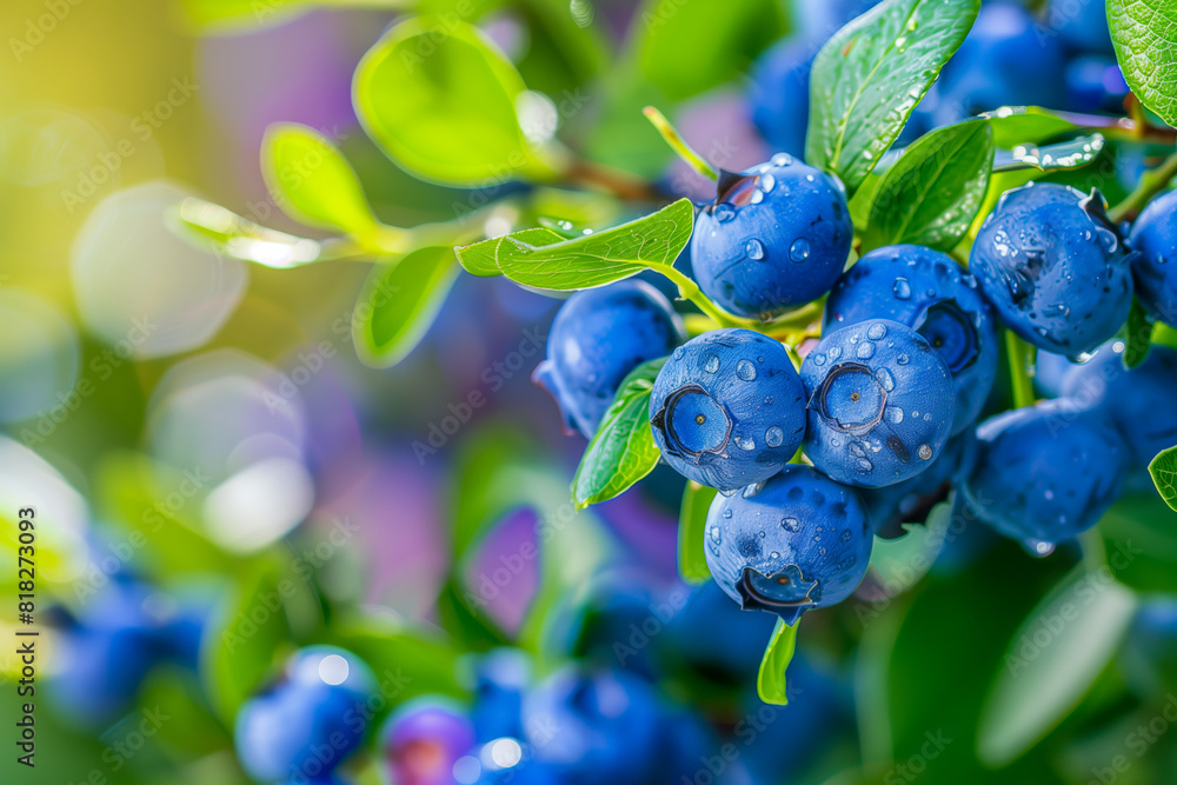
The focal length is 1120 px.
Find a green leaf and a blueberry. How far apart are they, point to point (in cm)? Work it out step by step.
Green leaf: pixel (585, 251), depth ≈ 9.5 cm
Blueberry: pixel (926, 313), depth ≈ 10.3 cm
Offset in the image plane ≈ 3.2 cm
Depth offset = 10.3 - 9.5 = 0.8 cm
Distance = sqrt(offset in the image plane^2 + depth offset^2) = sqrt(3.2^2 + 0.8^2) = 3.3 cm
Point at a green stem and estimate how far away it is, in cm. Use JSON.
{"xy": [703, 300], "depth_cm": 11.3}
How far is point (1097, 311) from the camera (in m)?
0.106
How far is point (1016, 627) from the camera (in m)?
0.167
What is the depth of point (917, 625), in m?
0.165
